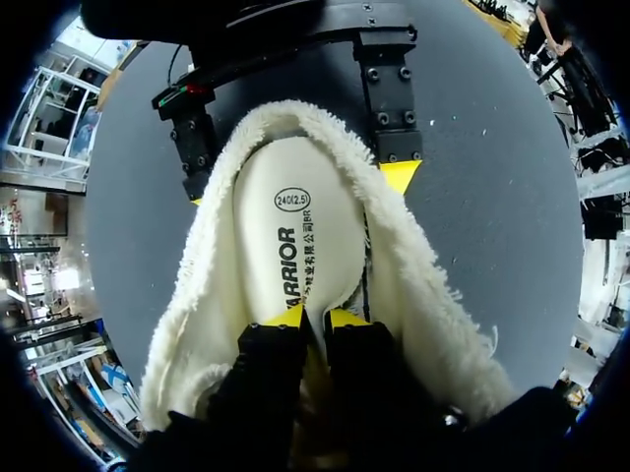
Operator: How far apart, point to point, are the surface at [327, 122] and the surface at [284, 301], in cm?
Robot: Around 8.5 centimetres.
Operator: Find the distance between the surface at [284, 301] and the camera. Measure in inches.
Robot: Around 3.9 inches.
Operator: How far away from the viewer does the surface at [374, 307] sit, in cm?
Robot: Around 8.9 centimetres.
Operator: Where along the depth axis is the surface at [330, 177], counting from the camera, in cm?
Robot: Around 9.3 centimetres.
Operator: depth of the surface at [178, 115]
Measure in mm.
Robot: Around 79 millimetres.
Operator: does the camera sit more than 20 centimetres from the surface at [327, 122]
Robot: No.
